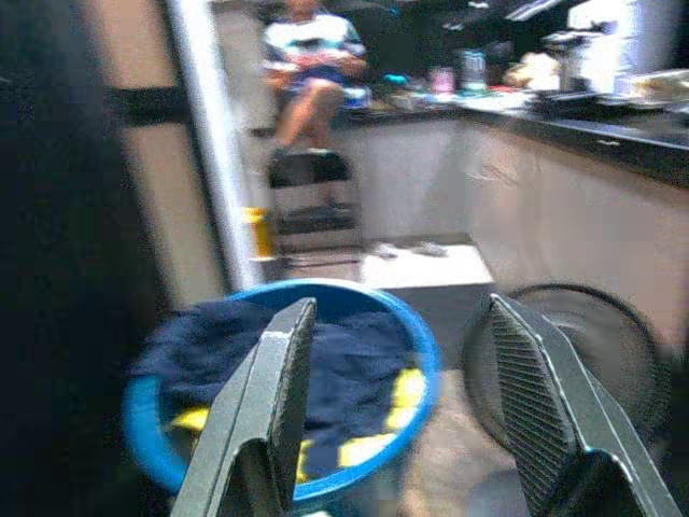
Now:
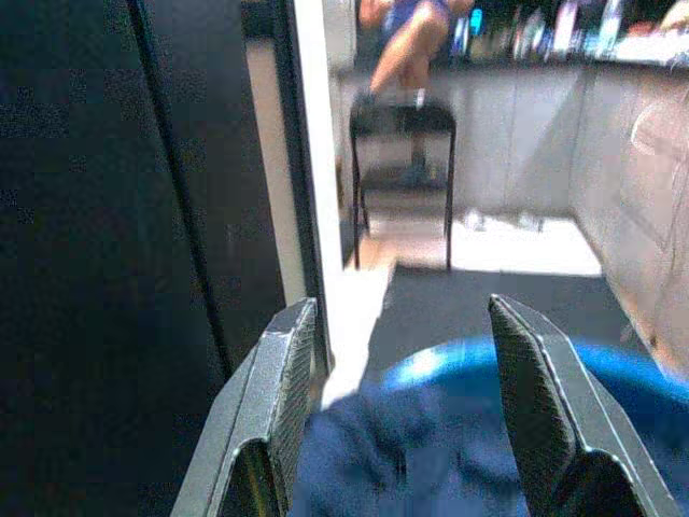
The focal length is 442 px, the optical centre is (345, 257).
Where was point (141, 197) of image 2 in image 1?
[92, 213]
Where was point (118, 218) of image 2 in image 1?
[82, 221]
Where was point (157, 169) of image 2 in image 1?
[99, 200]
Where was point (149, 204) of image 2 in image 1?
[95, 216]
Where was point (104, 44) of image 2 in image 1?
[74, 147]
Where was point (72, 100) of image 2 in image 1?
[62, 171]
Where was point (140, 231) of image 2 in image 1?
[92, 228]
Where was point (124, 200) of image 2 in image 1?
[84, 214]
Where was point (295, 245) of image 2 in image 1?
[218, 275]
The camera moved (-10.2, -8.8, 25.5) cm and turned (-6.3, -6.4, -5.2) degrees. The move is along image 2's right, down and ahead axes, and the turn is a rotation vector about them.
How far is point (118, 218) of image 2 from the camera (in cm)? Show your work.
Same point in image 1: (82, 221)
Lens distortion: small
Without the rotation = (82, 221) rotated by (6.3, 6.4, 5.2) degrees = (147, 154)
Parallax in y = 154 - 218 = -64 px
Pixels from centre = 154 - 257 = -103 px
Depth = (focal length * move down - pixels from centre * move ahead) / parallax = (442 * (-8.8) - (-103) * 25.5) / (-64) = (-3889.6 - (-2626.5)) / (-64) = -1263.1 / (-64) = 19.7 cm
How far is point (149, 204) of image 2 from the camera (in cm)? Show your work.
Same point in image 1: (95, 216)
Lens distortion: small
Without the rotation = (95, 216) rotated by (6.3, 6.4, 5.2) degrees = (159, 150)
Parallax in y = 150 - 204 = -54 px
Pixels from centre = 150 - 257 = -107 px
Depth = (focal length * move down - pixels from centre * move ahead) / parallax = (442 * (-8.8) - (-107) * 25.5) / (-54) = (-3889.6 - (-2728.5)) / (-54) = -1161.1 / (-54) = 21.5 cm
